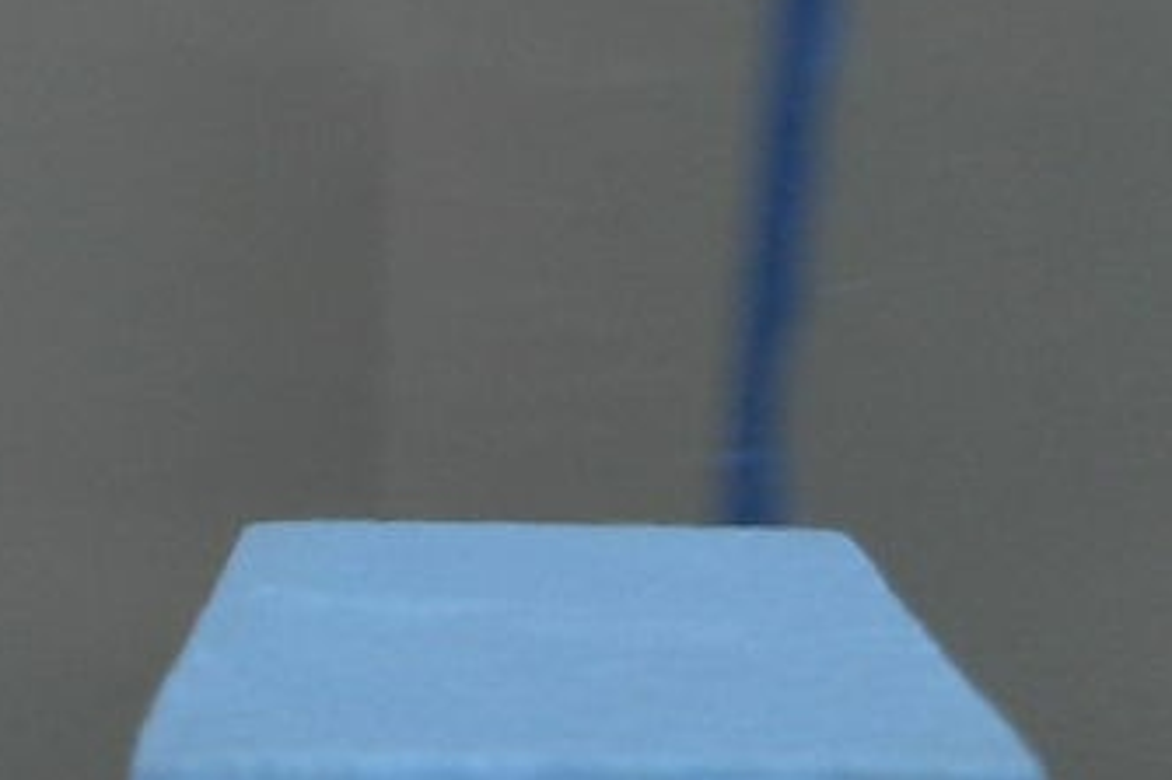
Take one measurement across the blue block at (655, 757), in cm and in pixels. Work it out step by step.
Real size ~ 6.1 cm
Edge pixels: (138, 757), (1030, 757)
Apparent size = 1030 - 138 = 892 px
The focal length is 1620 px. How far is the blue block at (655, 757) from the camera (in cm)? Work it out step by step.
Distance from the camera = focal length * real size / apparent size = 1620 * 6.1 / 892 = 11.1 cm
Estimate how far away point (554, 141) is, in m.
0.252
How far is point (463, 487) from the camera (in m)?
0.256
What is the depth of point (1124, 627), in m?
0.253
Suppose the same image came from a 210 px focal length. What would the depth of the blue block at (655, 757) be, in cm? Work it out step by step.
Distance from the camera = focal length * real size / apparent size = 210 * 6.1 / 892 = 1.4 cm
